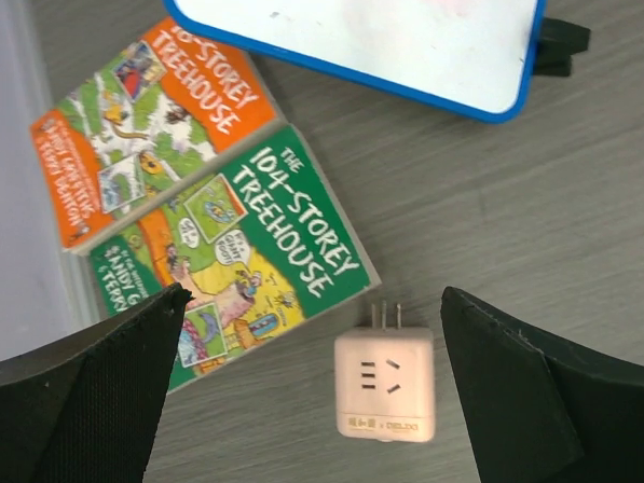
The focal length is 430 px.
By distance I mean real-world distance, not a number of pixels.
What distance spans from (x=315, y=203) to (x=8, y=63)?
371 mm

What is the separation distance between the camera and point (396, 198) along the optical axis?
302 millimetres

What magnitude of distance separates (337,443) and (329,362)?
57 mm

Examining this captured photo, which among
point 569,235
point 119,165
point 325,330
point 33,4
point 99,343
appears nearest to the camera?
point 99,343

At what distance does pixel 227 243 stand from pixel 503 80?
210 mm

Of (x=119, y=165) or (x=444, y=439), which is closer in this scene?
(x=444, y=439)

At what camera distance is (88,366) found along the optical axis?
8.4 cm

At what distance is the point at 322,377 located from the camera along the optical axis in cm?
30.8

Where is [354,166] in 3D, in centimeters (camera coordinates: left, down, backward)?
(-2.4, -5.5, -31.2)

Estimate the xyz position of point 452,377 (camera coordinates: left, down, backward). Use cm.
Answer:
(-8.8, 9.2, -28.4)

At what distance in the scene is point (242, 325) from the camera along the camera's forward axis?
298 mm

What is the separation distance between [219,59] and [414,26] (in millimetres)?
154

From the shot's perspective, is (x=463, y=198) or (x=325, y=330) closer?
(x=463, y=198)

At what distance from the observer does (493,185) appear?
284 millimetres

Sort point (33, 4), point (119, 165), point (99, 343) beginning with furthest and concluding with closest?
point (33, 4) > point (119, 165) > point (99, 343)

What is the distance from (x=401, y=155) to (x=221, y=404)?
0.23m

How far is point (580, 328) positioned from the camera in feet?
0.87

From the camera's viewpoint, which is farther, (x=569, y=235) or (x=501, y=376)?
(x=569, y=235)

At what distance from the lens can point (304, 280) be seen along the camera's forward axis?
0.945 feet

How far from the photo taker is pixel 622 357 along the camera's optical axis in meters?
0.26

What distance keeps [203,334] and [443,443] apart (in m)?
0.18

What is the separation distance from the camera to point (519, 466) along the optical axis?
0.302 feet

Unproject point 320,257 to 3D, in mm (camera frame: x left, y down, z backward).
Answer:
(1, 10, -287)
